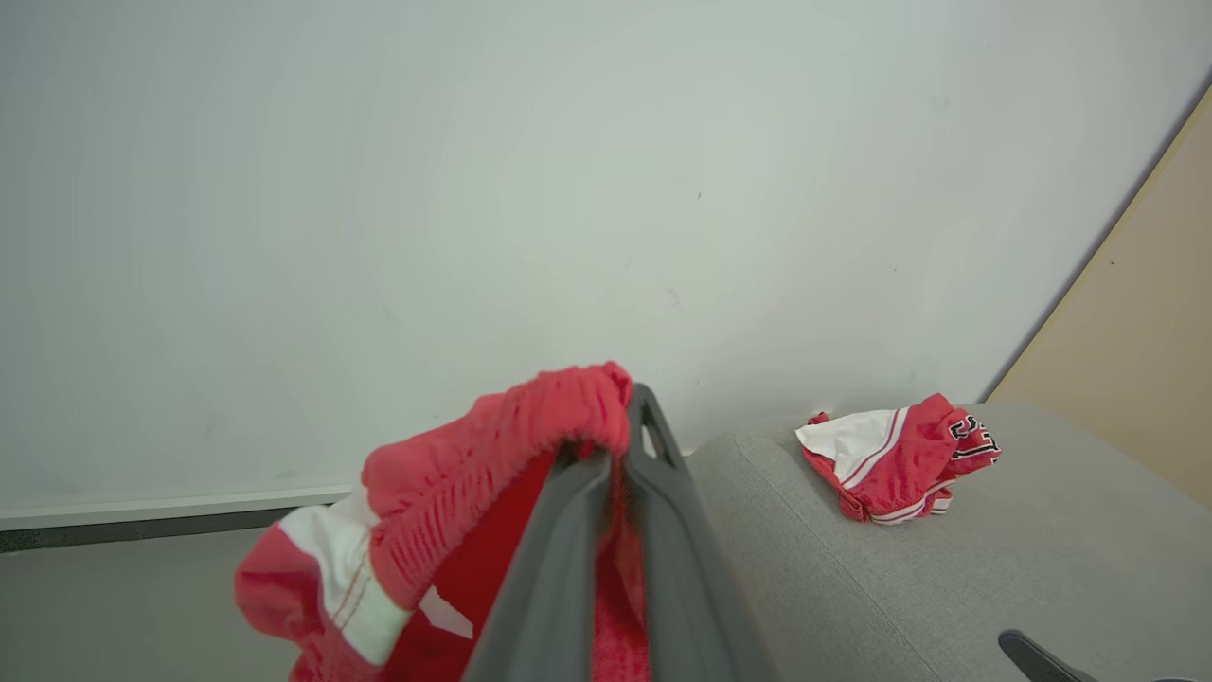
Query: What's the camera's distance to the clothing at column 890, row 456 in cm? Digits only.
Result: 55.5
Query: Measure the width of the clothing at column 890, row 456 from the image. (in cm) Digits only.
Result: 13.9
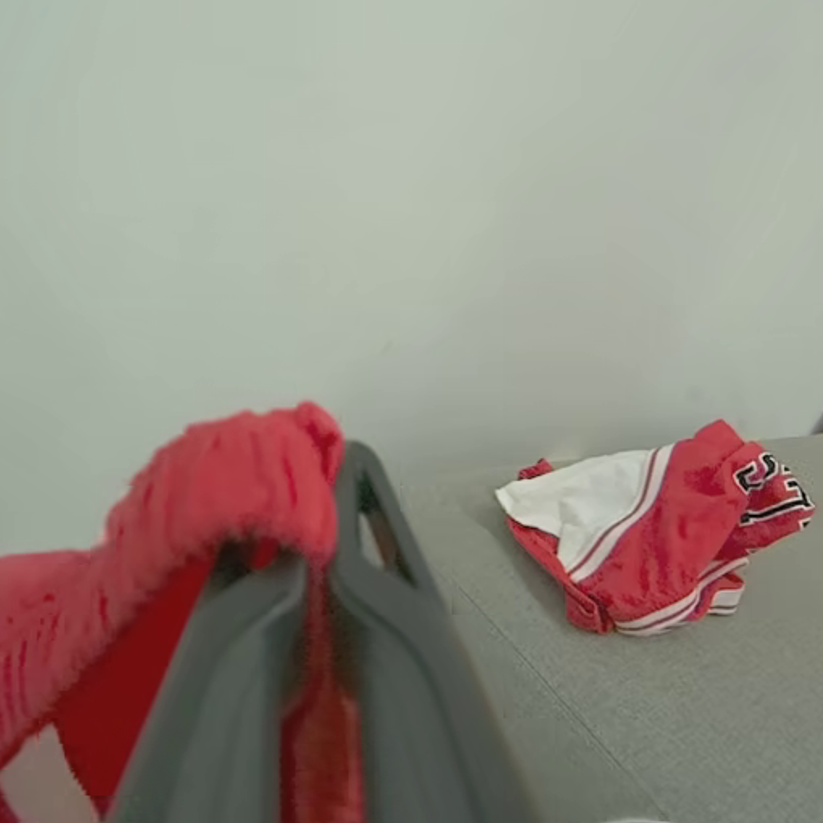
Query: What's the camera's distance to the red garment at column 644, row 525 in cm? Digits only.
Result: 58.8
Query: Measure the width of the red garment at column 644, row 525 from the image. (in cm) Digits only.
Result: 13.3
